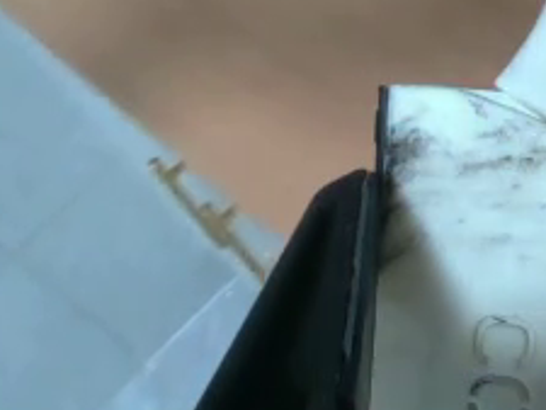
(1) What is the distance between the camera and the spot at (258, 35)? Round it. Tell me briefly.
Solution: From the lens, the spot at (258, 35) is about 29 inches away.
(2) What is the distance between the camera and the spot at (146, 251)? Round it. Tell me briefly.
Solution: From the lens, the spot at (146, 251) is about 53 inches away.
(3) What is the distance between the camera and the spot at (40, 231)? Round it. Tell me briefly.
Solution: From the lens, the spot at (40, 231) is about 49 inches away.
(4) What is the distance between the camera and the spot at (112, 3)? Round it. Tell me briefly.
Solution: From the lens, the spot at (112, 3) is about 33 inches away.
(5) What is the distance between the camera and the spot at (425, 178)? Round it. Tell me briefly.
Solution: From the lens, the spot at (425, 178) is about 5 inches away.
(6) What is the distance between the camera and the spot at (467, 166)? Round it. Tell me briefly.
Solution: From the lens, the spot at (467, 166) is about 5 inches away.
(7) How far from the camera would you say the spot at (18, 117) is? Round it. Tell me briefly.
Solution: The spot at (18, 117) has a depth from the camera of 44 inches.
